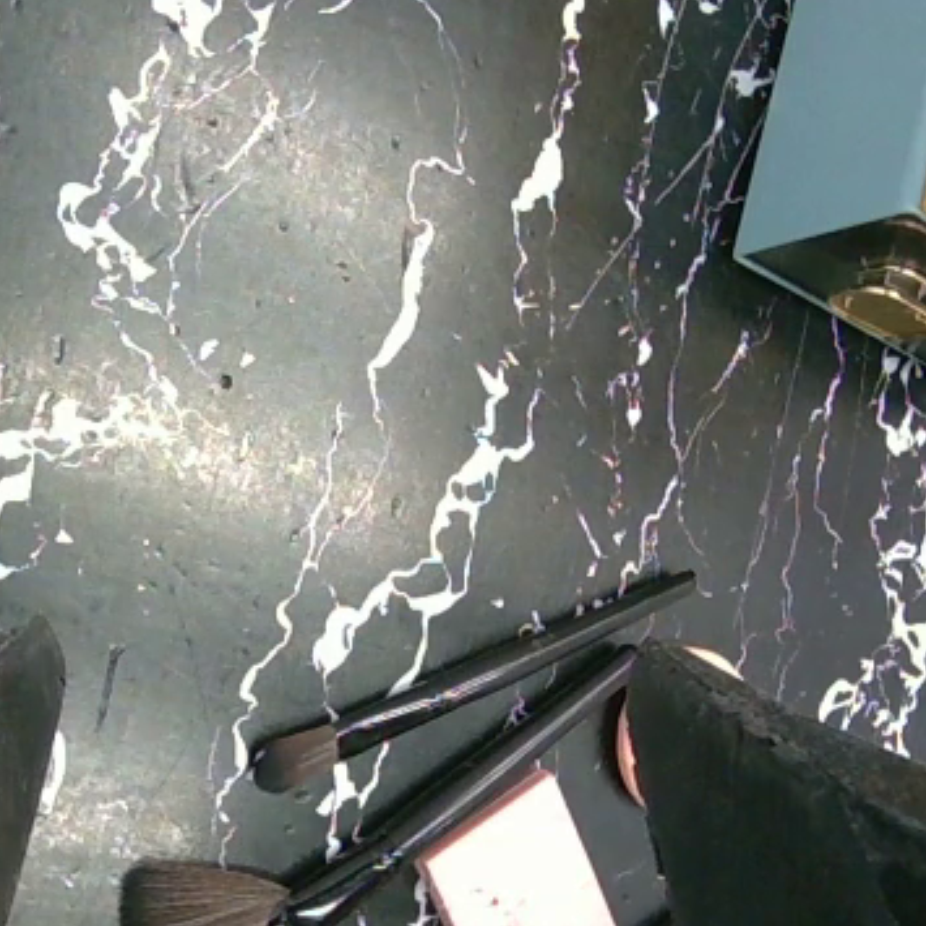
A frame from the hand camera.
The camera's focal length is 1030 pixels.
Prompt: Work out how far the gripper fingertips are from the pink palette. No need to be exact. Answer in a sentence.
Response: The gap between the jaw tips and the pink palette is about 8 inches.

